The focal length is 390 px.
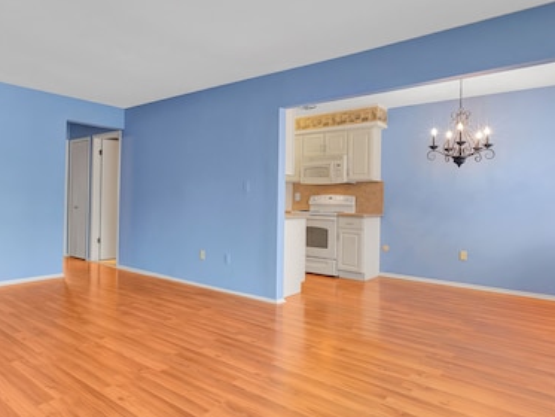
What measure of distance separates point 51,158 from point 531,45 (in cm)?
533

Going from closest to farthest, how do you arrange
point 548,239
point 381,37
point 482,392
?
point 482,392
point 381,37
point 548,239

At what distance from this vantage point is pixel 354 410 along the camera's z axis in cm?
219

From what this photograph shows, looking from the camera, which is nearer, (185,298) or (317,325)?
(317,325)

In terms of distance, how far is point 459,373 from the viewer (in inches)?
110

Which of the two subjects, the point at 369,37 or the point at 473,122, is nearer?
the point at 369,37

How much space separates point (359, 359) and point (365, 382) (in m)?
0.36

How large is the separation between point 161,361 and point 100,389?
51cm

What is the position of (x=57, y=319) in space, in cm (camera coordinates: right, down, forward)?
(-206, 103, 341)

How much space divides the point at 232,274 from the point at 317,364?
2.19 metres

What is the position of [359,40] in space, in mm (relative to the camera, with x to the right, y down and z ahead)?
(688, -1468, 3535)

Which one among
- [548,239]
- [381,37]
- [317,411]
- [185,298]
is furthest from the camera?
[548,239]

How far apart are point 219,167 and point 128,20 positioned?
221 centimetres

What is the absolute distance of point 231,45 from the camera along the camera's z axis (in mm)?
3600

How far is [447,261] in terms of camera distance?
19.4ft

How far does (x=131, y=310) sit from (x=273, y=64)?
9.68 feet

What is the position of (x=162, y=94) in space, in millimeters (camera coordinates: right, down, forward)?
(-1628, -1587, 5304)

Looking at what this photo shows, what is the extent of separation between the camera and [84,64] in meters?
3.99

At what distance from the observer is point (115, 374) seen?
7.91 ft

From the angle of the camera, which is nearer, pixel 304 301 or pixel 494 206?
pixel 304 301

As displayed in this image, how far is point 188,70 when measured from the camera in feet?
14.1

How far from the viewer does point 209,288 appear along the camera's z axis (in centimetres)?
498

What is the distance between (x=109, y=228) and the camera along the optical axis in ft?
22.1
